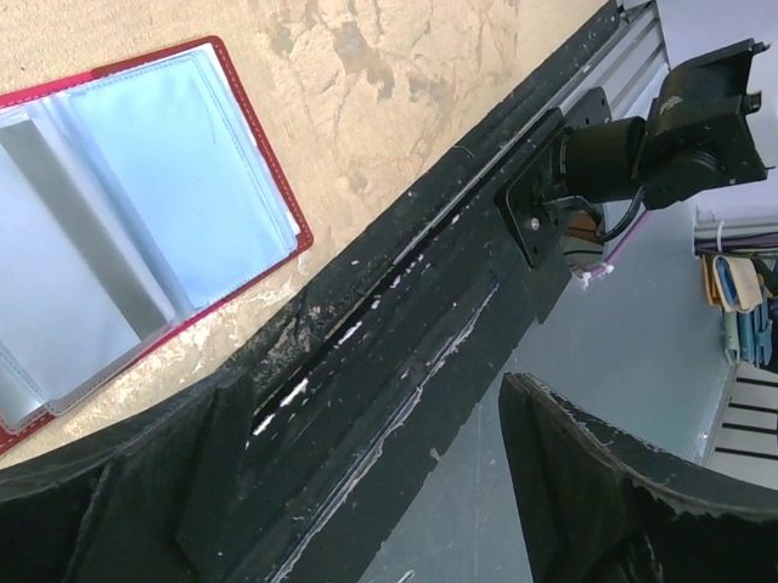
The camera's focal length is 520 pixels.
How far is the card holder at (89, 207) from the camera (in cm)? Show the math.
True size ~ 10.2 cm
Edge pixels: (2, 97), (128, 364)
Size in the image = sqrt((128 - 2)**2 + (364 - 97)**2) = 295 px
Depth = focal length * true size / size in the image = 520 * 10.2 / 295 = 18.0 cm
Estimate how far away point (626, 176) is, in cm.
37.4
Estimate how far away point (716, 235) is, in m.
0.68
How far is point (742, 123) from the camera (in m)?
0.31
